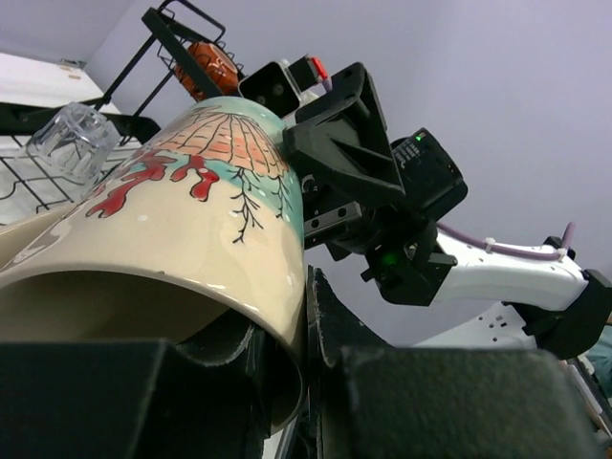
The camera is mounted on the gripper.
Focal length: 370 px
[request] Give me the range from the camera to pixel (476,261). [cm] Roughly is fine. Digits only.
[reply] 37
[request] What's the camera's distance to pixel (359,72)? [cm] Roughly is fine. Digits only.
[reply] 23
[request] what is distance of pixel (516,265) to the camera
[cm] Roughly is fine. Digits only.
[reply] 38
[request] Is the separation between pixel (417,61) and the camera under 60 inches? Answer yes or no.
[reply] Yes
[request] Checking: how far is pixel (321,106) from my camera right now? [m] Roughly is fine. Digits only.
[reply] 0.23
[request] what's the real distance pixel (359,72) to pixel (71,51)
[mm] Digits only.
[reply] 738
